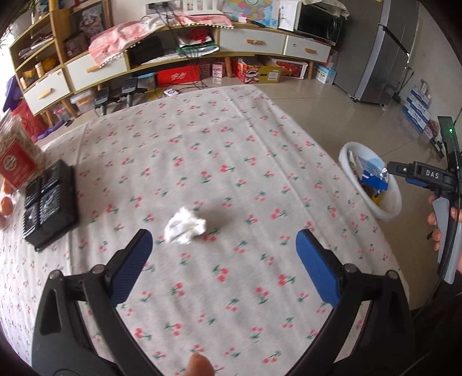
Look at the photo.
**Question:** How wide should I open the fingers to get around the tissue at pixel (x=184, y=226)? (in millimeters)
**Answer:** 35

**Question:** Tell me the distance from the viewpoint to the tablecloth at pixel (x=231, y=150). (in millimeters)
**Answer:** 245

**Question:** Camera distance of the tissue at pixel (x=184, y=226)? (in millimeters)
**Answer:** 166

